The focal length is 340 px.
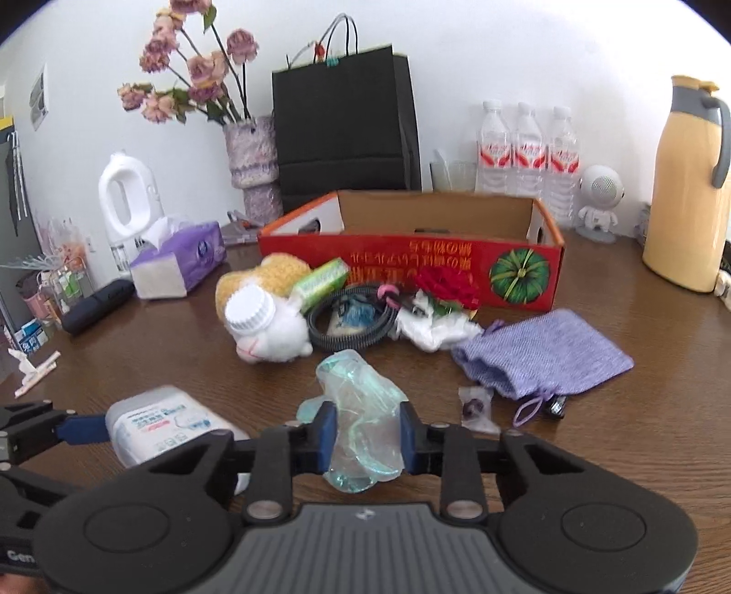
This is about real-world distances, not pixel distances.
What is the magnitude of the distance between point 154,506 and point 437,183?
620mm

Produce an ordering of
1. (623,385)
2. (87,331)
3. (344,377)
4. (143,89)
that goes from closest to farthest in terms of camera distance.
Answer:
(344,377) → (623,385) → (87,331) → (143,89)

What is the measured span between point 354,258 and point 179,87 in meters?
0.621

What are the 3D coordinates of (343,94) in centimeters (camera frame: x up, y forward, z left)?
(39.5, 47.4, 3.9)

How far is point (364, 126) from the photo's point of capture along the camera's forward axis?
0.491m

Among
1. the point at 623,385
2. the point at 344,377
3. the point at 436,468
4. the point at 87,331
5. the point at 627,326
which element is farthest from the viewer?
the point at 87,331

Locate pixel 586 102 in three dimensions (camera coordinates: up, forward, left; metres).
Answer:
(0.400, 0.404, -0.389)

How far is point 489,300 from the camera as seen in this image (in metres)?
0.315

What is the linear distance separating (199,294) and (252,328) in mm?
228

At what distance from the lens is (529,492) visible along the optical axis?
0.058 m

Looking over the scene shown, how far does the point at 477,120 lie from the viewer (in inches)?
20.00

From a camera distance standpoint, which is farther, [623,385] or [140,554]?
[623,385]

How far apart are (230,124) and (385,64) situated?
0.334 m

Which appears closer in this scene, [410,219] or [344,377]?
[344,377]

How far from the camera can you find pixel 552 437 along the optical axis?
18.5 cm

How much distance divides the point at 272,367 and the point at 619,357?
29.2cm

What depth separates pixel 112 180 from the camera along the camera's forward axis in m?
0.407

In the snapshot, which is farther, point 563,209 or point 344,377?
point 563,209

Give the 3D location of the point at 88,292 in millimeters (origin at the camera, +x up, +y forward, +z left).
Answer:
(195, 1359, 1484)

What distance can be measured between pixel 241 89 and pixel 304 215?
1.096 feet

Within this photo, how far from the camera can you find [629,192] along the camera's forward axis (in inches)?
17.95

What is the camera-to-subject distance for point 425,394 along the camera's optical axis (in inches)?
9.19

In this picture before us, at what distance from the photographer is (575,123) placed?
0.434 meters
